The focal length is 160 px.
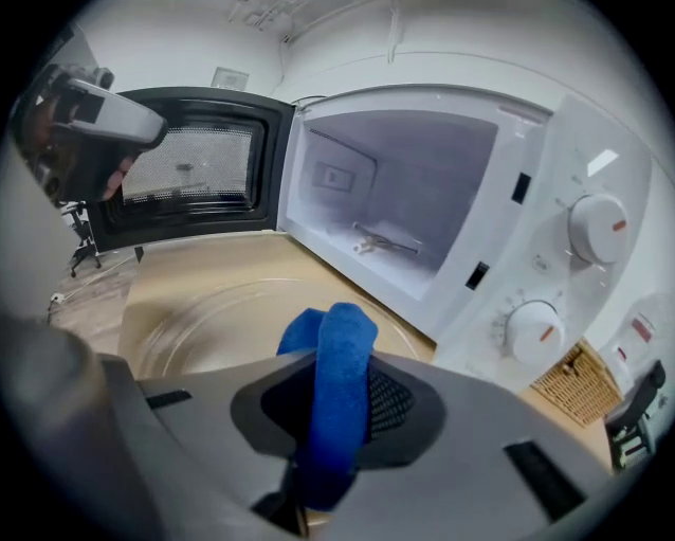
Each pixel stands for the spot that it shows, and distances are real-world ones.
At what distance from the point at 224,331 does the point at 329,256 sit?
166mm

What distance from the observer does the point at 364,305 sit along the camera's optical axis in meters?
0.198

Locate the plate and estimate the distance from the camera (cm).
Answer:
(206,316), 12.8 cm

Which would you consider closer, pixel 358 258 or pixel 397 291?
pixel 397 291

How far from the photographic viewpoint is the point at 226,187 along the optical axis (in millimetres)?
228

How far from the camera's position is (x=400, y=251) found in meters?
0.303

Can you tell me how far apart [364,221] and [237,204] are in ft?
1.025

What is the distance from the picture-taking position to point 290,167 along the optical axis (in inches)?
10.05

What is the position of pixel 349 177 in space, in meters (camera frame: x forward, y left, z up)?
(0.384, -0.031, 0.244)

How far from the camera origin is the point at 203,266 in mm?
187

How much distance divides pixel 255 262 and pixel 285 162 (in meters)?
0.186

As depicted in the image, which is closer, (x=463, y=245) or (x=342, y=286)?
(x=463, y=245)

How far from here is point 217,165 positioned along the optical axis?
0.199 metres

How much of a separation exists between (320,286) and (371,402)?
6.12 inches

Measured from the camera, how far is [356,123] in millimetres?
186

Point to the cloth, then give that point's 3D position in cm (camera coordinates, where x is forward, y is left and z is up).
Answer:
(340, 363), at (8.0, -0.1, -5.1)

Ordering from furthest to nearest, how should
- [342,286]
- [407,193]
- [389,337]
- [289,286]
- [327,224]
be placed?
[407,193] > [327,224] > [342,286] > [289,286] > [389,337]

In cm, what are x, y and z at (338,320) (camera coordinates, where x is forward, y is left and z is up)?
(9.5, 0.0, -3.1)

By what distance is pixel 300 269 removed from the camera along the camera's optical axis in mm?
240
